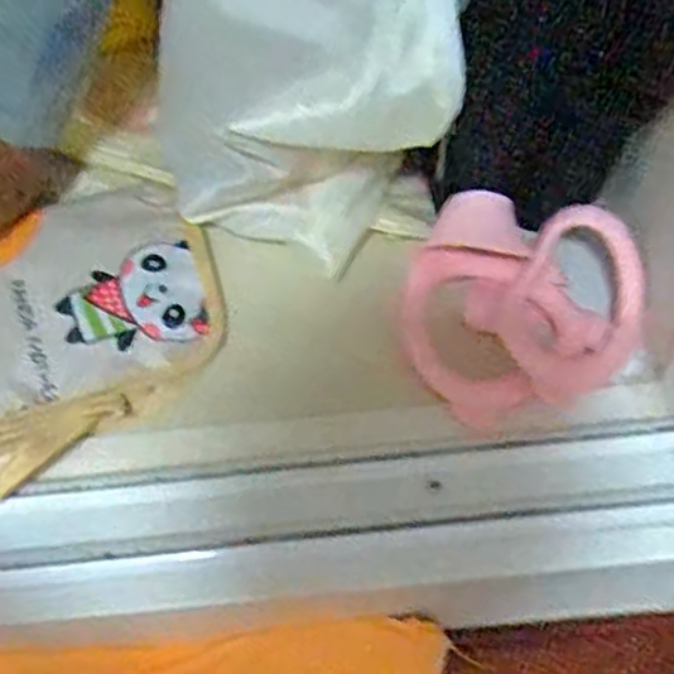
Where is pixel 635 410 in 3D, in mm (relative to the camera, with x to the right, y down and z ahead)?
(164, 41, 442)

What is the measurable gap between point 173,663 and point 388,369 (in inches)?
7.98

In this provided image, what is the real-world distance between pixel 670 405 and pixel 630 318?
0.05 meters

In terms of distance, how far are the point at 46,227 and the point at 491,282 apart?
0.900 ft

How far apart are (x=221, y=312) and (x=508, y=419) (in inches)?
7.13

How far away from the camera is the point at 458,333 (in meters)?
0.46

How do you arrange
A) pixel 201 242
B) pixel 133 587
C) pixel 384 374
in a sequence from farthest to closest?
pixel 201 242
pixel 384 374
pixel 133 587

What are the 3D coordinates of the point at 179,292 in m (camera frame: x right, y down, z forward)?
(-0.096, -0.026, 0.487)

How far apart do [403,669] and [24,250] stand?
331 millimetres

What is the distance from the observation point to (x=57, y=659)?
16.63 inches

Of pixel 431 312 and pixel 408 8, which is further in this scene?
pixel 431 312

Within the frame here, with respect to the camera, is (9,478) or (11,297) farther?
(11,297)

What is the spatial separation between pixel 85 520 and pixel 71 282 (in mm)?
149

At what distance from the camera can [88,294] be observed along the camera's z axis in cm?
47.5

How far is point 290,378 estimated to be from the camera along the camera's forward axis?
1.513 feet

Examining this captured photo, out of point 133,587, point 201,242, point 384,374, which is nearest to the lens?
point 133,587

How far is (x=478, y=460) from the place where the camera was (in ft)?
1.40

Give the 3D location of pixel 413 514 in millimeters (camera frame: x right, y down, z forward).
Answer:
(40, 94, 414)

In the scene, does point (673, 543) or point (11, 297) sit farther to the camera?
point (11, 297)

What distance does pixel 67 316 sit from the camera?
18.40 inches

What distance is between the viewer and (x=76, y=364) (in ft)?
1.48

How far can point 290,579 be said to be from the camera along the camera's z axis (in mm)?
408

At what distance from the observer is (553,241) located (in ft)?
1.52
